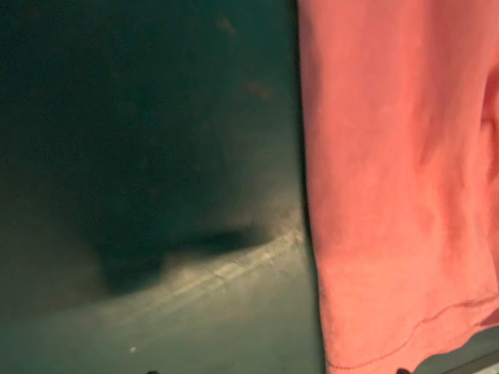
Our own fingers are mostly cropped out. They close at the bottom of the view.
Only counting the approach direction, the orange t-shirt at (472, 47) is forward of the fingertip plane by sixty-seven millimetres.
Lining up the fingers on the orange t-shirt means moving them eighty-one millimetres right and eighty-nine millimetres up.
